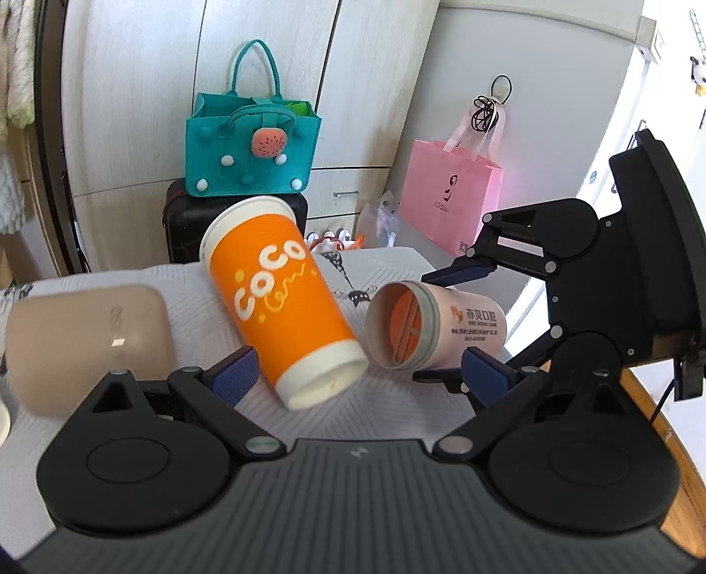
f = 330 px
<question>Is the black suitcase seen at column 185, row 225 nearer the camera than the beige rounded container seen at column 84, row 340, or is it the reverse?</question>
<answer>beige rounded container</answer>
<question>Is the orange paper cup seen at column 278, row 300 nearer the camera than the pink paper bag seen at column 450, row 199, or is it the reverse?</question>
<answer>orange paper cup</answer>
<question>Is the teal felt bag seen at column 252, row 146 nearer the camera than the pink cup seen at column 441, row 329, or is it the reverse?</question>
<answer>pink cup</answer>
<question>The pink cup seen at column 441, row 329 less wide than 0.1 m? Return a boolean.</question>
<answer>True</answer>
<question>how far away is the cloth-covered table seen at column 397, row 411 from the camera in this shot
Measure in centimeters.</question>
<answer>22.1</answer>
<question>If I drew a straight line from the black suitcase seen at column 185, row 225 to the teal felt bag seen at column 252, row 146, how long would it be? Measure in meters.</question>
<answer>0.233</answer>
